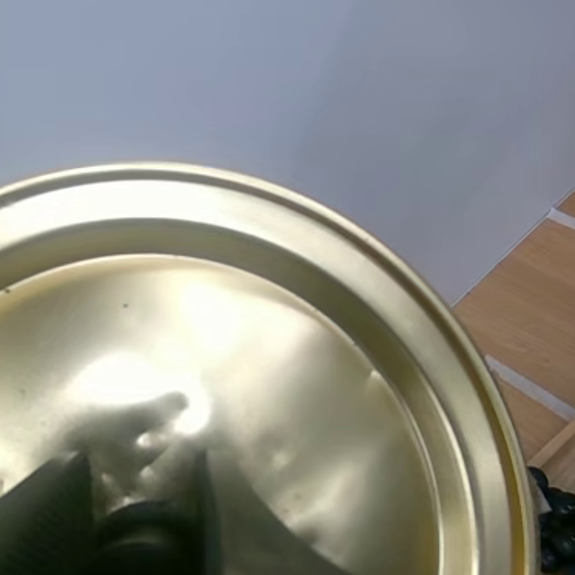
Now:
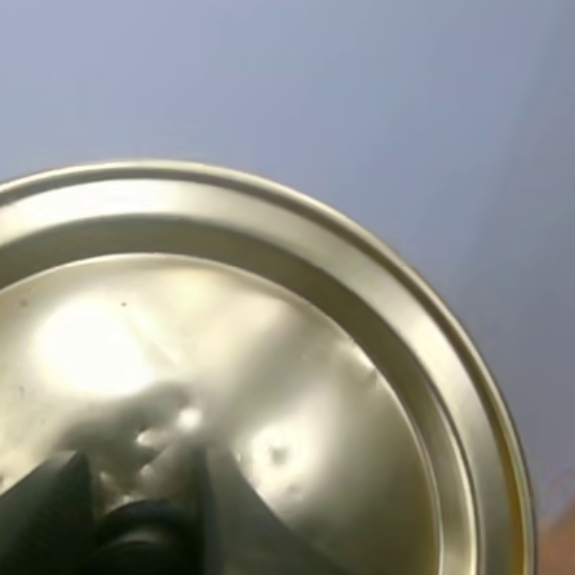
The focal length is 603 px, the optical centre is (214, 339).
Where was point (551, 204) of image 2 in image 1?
out of view
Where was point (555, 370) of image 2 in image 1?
[433, 179]
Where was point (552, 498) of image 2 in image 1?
hidden
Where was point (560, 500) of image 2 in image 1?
hidden
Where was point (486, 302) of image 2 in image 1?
[369, 80]
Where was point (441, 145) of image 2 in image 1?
out of view
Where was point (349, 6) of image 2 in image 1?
out of view
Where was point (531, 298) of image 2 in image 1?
[419, 83]
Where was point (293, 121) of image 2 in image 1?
out of view
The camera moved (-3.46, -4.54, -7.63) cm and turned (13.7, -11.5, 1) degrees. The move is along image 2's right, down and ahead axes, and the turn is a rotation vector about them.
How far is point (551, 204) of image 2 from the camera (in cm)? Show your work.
Match in image 1: out of view, so can't triangulate
Depth ≈ 43.2 cm
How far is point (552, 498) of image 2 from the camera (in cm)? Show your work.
Match in image 1: hidden, so can't triangulate
Depth ≈ 56.5 cm
